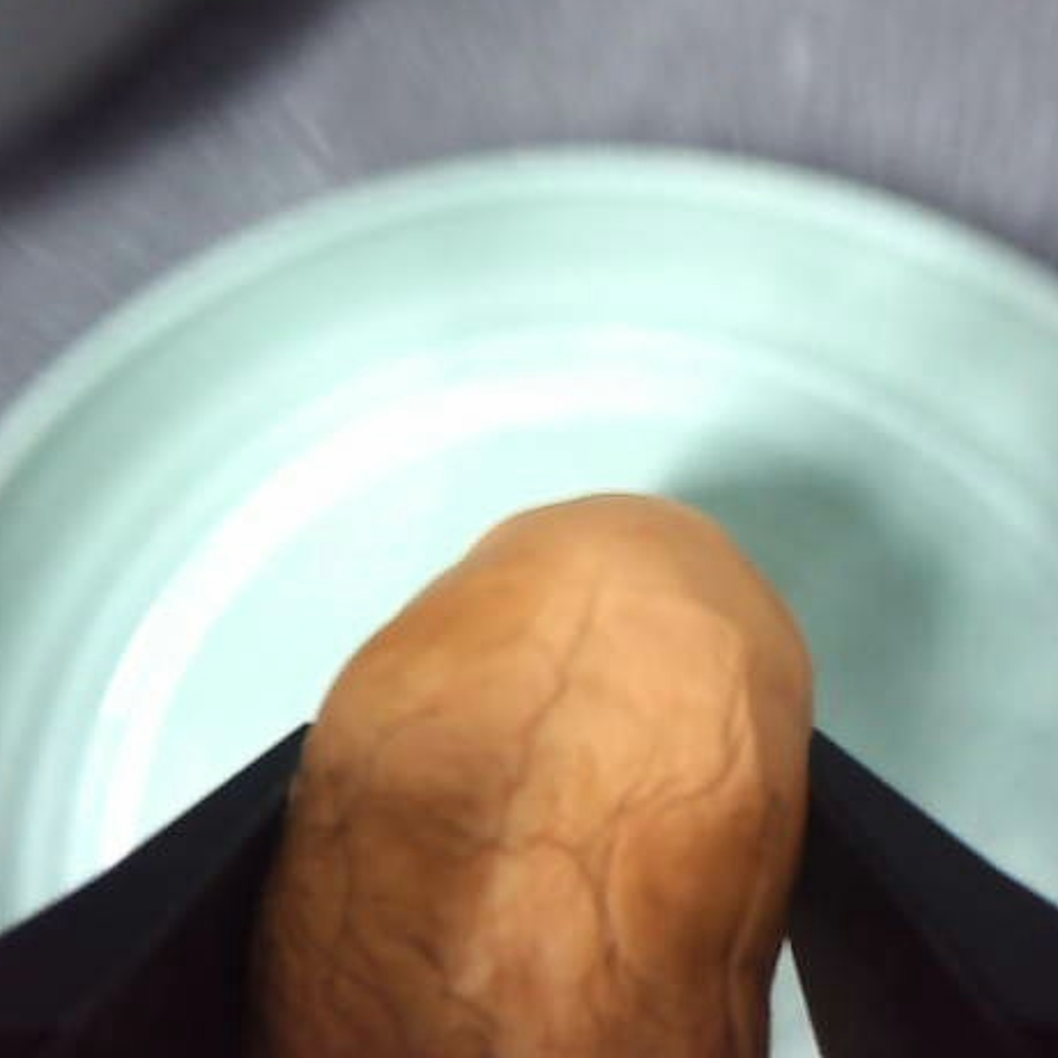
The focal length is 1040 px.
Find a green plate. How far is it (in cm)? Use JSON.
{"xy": [994, 500], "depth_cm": 13.4}
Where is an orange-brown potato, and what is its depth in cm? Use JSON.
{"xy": [541, 856], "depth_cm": 8.5}
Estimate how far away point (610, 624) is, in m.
0.10
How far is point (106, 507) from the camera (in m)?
0.15
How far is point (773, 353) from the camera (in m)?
0.14
